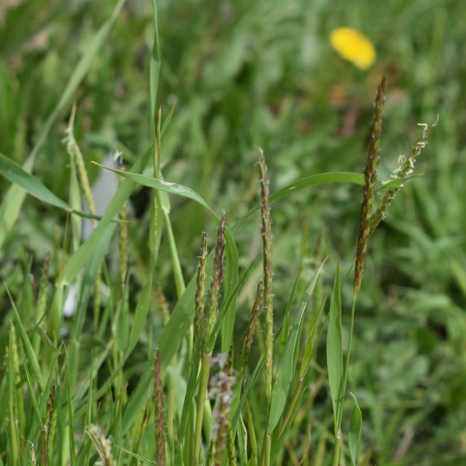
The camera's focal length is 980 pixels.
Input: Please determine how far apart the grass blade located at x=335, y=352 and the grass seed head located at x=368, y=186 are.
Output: approx 7.2 cm
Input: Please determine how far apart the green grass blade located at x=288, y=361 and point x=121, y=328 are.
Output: approx 8.1 cm
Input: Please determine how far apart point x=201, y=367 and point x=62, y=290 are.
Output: approx 9.1 cm
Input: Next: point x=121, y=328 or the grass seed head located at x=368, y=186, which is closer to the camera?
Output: The grass seed head located at x=368, y=186, by the look of it.
